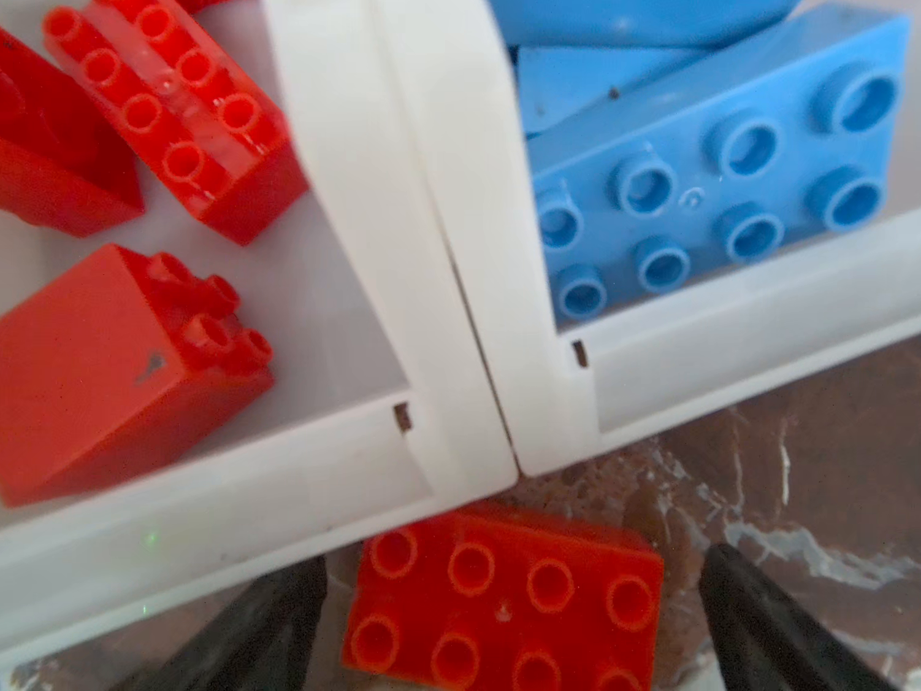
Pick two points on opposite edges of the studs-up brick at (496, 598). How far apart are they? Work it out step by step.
Actual span: about 6.3 cm
Edge pixels: (357, 584), (657, 616)
Span in pixels = sqrt((657 - 357)^2 + (616 - 584)^2) = 302 px
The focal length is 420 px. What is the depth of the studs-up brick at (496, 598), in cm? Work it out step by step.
Depth = focal length * actual span / span in pixels = 420 * 6.3 / 302 = 8.8 cm
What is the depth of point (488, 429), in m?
0.07
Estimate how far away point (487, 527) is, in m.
0.09
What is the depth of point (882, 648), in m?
0.10
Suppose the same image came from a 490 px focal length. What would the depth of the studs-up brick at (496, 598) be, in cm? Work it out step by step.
Depth = focal length * actual span / span in pixels = 490 * 6.3 / 302 = 10.2 cm
